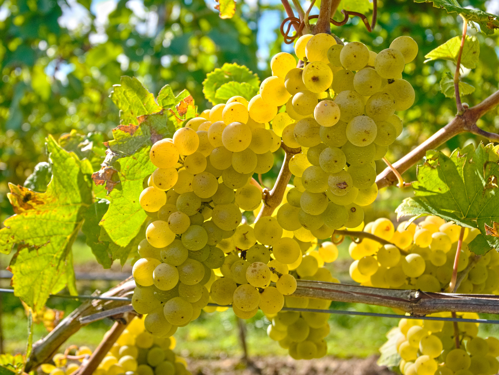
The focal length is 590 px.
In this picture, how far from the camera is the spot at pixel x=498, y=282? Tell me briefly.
Roughly 37.1 centimetres from the viewpoint.
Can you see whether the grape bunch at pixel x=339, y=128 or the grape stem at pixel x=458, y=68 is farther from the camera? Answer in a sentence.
The grape stem is further away.
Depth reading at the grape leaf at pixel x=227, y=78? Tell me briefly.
Maybe 40.0 centimetres.
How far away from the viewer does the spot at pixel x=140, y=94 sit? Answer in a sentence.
The camera is 34.9 centimetres from the spot at pixel x=140, y=94.
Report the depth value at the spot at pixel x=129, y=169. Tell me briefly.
Roughly 33.1 centimetres from the viewpoint.
